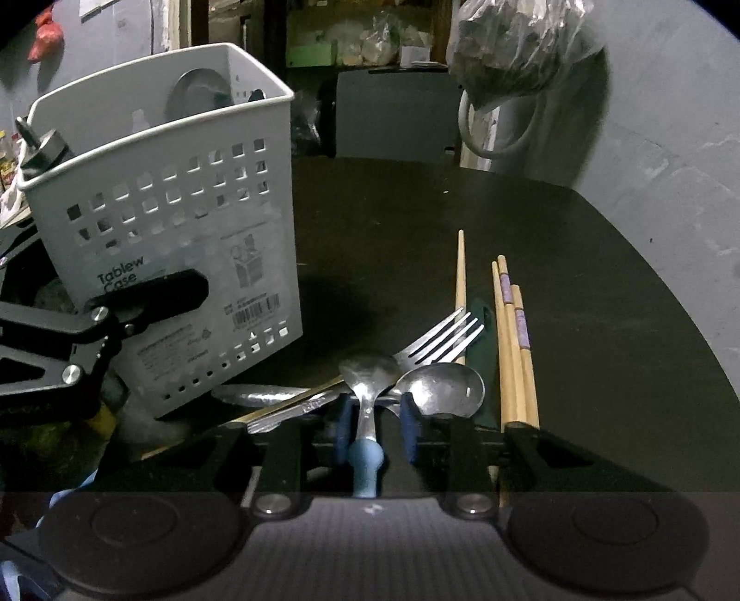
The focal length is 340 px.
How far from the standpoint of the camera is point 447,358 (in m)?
0.191

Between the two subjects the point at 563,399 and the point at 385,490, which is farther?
the point at 563,399

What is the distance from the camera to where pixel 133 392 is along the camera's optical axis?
0.134 meters

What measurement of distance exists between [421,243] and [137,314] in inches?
9.56

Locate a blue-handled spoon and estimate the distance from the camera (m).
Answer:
(368, 375), 0.160 m

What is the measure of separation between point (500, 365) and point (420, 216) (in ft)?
0.658

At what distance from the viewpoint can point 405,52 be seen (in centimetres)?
137.3

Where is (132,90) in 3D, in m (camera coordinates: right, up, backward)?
(-0.123, 0.118, -0.110)

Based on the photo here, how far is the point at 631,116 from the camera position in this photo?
1.005 ft

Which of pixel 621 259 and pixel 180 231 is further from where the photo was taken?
pixel 621 259

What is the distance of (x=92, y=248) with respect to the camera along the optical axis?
91mm

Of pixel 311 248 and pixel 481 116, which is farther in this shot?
pixel 481 116

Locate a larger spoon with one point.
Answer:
[440,386]

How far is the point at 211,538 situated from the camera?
0.043 m

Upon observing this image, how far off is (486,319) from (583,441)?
0.333ft

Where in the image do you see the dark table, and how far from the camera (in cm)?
(601, 324), 23.4 cm

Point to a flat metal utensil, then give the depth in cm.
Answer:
(259, 393), 17.4 cm

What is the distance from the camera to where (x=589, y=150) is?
427 mm

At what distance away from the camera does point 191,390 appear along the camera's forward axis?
161 millimetres

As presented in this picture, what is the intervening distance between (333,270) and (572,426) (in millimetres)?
201

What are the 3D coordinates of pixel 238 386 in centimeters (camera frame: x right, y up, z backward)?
(-7.5, -3.5, -17.7)

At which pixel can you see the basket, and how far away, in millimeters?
(162, 222), 107 millimeters

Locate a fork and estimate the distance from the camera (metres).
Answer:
(440, 338), 0.203 metres
